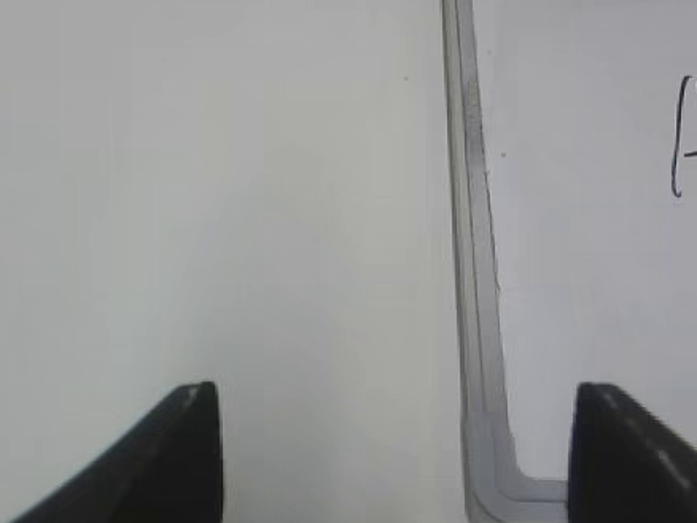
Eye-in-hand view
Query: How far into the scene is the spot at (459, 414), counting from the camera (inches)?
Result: 14.3 in or so.
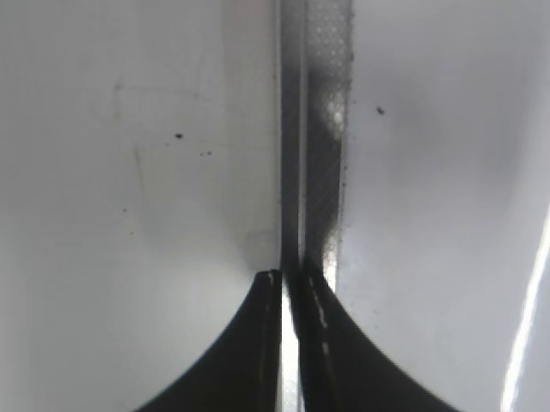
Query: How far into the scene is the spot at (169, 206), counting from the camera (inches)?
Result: 4.5 in or so.
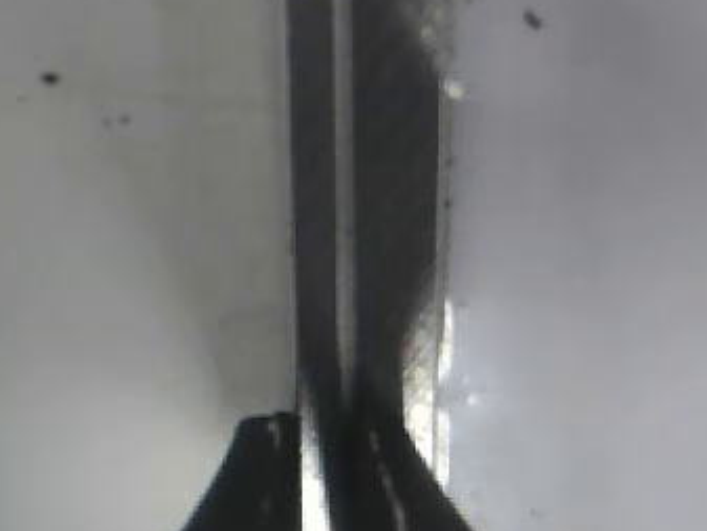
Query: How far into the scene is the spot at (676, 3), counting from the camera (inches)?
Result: 4.1 in or so.
